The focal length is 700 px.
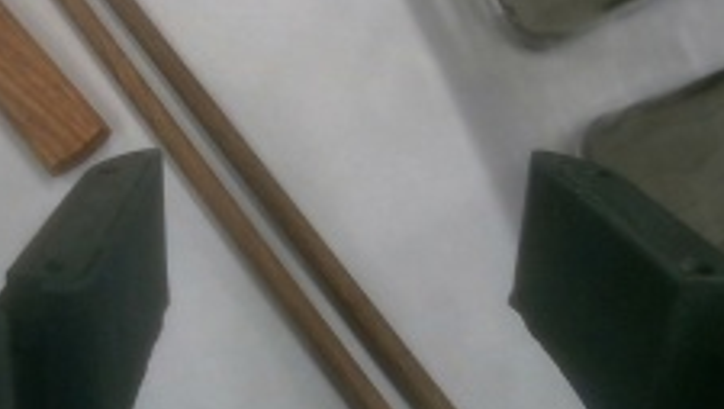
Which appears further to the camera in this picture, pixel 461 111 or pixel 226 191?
pixel 461 111

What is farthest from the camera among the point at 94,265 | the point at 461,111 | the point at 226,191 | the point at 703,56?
the point at 703,56

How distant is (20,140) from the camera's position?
6.08 inches

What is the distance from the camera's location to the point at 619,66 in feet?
0.66

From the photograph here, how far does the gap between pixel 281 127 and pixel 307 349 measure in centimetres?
5.4

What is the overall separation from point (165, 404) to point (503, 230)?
9.4 centimetres

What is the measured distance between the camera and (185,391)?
0.16 m

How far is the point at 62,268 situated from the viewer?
6.9 cm

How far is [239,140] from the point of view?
0.552 feet

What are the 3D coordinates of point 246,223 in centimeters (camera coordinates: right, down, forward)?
(-2.8, 0.5, 16.7)

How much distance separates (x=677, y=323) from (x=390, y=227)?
0.11 m

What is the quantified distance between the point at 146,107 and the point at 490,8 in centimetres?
9.7

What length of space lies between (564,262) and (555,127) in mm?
107

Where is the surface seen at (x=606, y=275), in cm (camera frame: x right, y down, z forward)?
(2.8, 0.8, 8.5)

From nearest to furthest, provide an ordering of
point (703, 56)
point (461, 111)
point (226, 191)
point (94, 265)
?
point (94, 265) → point (226, 191) → point (461, 111) → point (703, 56)

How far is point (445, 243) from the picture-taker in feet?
0.60

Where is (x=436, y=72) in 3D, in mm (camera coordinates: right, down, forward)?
(19, -35, 187)

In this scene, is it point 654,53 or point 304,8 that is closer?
point 304,8

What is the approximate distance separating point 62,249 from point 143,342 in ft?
0.07

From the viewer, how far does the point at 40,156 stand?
147 mm

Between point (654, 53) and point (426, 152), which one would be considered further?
point (654, 53)

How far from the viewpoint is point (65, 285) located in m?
0.07

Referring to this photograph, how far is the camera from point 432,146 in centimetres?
18.4
